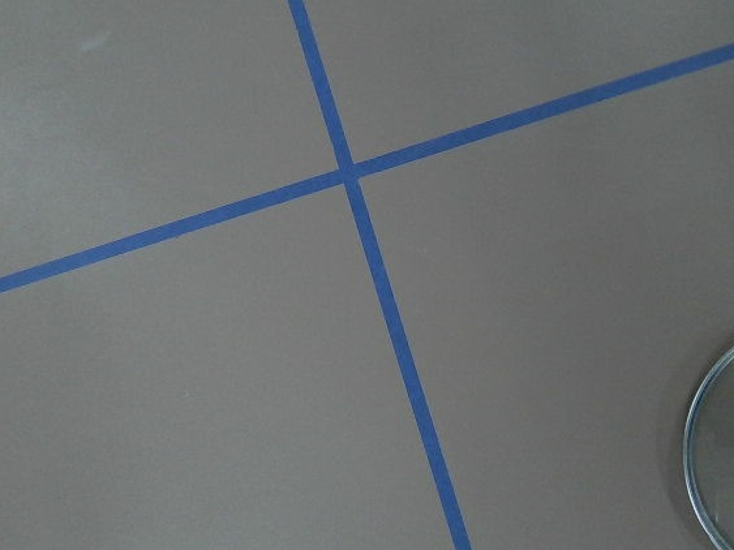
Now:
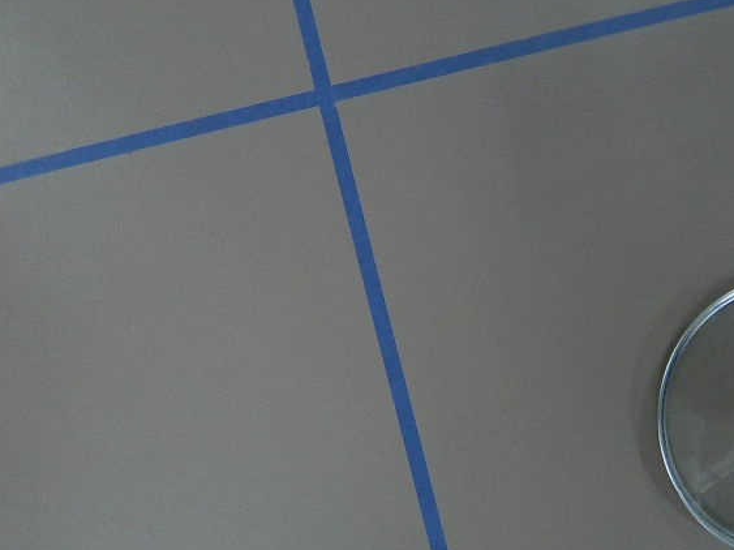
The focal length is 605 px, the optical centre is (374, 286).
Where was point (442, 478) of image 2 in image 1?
[478, 526]
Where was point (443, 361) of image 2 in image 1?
[472, 414]
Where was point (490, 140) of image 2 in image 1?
[504, 203]
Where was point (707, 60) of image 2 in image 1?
[710, 113]
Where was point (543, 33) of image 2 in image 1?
[548, 100]
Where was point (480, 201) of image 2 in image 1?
[498, 261]
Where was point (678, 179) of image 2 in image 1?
[689, 228]
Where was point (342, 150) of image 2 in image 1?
[366, 222]
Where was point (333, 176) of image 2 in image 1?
[359, 246]
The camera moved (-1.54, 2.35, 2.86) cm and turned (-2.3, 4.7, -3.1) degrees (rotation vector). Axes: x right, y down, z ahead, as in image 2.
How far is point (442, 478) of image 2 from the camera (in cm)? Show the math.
Match in image 1: (478, 526)
Lens distortion: small
Corrected for the turn = (478, 526) rotated by (2.3, -4.7, 3.1) degrees = (414, 500)
Parallax in x = 414 − 442 = -28 px
Pixels from centre = 414 − 374 = 40 px
Depth = (focal length × move right − pixels from centre × move ahead) ÷ parallax = (605 × (-1.54) − 40 × 2.86) ÷ (-28) = (-931.7 − 114.4) ÷ (-28) = -1046.1 ÷ (-28) = 37.4 cm
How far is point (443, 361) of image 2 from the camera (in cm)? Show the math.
Match in image 1: (472, 414)
Lens distortion: small
Corrected for the turn = (472, 414) rotated by (2.3, -4.7, 3.1) degrees = (415, 391)
Parallax in y = 391 − 361 = 30 px
Pixels from centre = 391 − 286 = 105 px
Depth = (focal length × move down − pixels from centre × move ahead) ÷ parallax = (605 × 2.35 − 105 × 2.86) ÷ 30 = (1421.75 − 300.3) ÷ 30 = 1121.45 ÷ 30 = 37.4 cm
